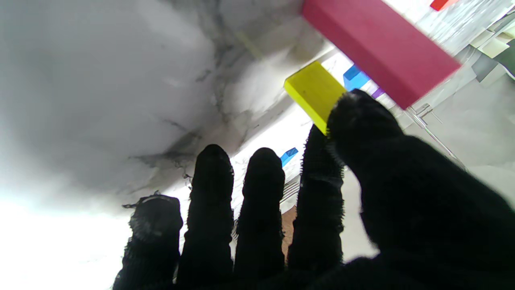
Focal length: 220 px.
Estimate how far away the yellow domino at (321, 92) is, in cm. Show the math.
Physical size ~ 2.0 cm
Edge pixels: (303, 109), (336, 80)
Size in the image = sqrt((336 - 303)**2 + (109 - 80)**2) = 44 px
Depth = focal length * physical size / size in the image = 220 * 2.0 / 44 = 10.0 cm
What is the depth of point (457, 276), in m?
0.043
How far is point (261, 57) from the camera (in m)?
0.078
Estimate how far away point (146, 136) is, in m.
0.074
